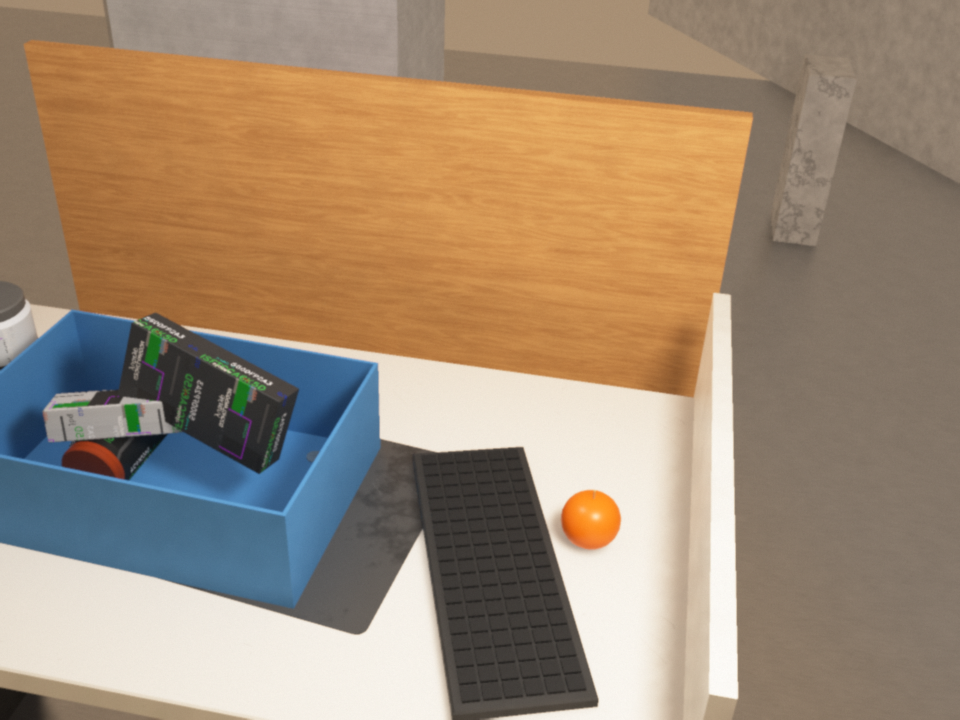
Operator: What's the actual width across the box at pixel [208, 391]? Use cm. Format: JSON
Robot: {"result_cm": 9.9}
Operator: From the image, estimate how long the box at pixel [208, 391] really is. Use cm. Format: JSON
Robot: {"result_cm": 18.8}
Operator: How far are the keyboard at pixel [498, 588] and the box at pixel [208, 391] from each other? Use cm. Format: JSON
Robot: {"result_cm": 35.2}
